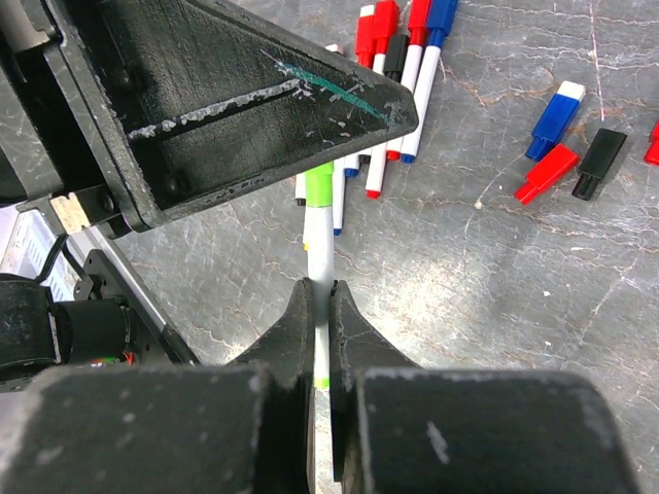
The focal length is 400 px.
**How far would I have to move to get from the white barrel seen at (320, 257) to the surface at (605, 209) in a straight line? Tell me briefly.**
Around 15.5 centimeters.

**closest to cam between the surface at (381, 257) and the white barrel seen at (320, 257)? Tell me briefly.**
The white barrel seen at (320, 257) is closer.

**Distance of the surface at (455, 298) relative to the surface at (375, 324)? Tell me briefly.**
It comes to 5.6 centimeters.

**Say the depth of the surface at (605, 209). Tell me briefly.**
Roughly 19.8 centimeters.

